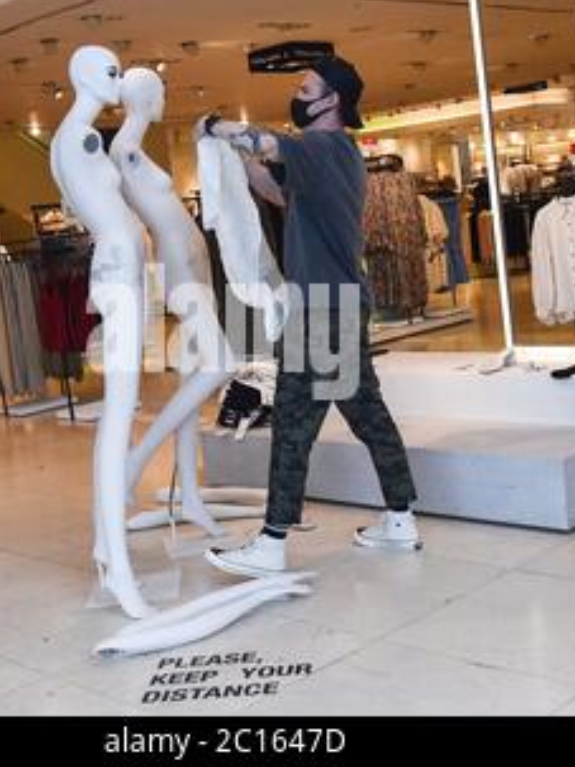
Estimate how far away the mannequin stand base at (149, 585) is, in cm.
395.0
